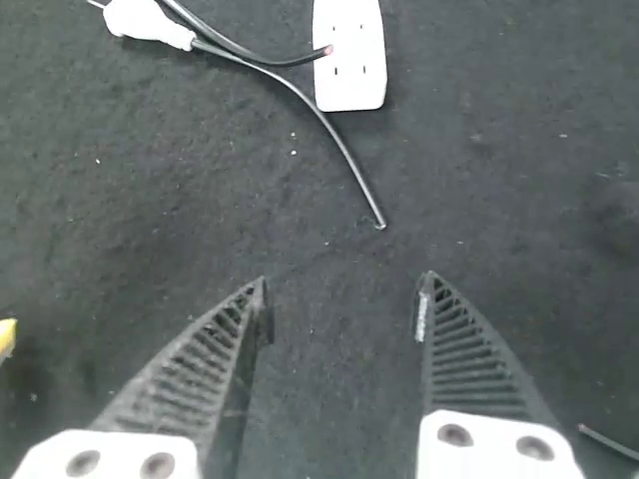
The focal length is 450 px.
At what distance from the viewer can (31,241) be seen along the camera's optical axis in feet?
0.66

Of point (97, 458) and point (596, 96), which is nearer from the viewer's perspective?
point (97, 458)

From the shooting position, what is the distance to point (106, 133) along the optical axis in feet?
0.69

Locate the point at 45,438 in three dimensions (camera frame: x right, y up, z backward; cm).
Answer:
(-11.1, -8.5, -18.8)

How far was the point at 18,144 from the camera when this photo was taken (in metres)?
0.21

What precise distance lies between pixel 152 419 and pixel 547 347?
0.16m

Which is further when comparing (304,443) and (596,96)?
(596,96)

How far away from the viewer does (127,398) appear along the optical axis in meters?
0.09

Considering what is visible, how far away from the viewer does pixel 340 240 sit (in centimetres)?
19.7

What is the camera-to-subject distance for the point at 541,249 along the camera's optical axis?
19.4cm

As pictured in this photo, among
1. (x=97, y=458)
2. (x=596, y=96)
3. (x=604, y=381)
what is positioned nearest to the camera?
(x=97, y=458)

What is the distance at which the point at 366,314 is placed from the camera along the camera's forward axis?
0.19m

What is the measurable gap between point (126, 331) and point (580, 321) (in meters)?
0.19

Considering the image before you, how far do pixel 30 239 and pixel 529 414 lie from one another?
206 millimetres

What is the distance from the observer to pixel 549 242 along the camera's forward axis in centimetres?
19.4

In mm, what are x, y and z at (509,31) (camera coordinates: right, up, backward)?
(92, 95, -213)

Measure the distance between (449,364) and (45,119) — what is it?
21.0 centimetres

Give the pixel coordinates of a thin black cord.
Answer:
(346,154)
